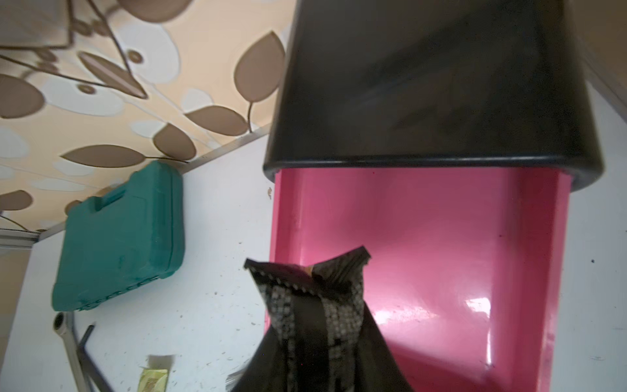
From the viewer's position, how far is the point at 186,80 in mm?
289

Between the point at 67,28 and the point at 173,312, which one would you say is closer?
the point at 67,28

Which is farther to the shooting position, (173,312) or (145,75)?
(173,312)

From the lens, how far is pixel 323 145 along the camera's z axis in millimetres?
144

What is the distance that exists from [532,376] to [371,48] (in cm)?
20.3

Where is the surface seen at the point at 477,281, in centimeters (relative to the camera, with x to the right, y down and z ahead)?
(10.4, 5.4, 14.3)

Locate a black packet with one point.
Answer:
(305, 281)

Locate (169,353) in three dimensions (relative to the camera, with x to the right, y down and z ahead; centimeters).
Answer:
(-23.0, 23.3, 34.0)

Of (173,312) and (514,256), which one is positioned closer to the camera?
(514,256)

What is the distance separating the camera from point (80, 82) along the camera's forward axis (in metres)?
0.258

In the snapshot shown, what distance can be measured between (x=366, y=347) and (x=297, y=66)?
175mm

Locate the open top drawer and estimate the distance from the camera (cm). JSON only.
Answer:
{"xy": [441, 254], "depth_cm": 15.0}

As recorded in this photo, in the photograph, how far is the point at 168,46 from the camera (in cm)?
25.1

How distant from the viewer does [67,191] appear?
1.318 feet

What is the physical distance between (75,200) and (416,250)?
61.1cm

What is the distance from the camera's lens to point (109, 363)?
14.52 inches

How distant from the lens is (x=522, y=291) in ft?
0.416

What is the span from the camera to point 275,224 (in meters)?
0.166

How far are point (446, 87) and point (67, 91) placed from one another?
40.1 cm
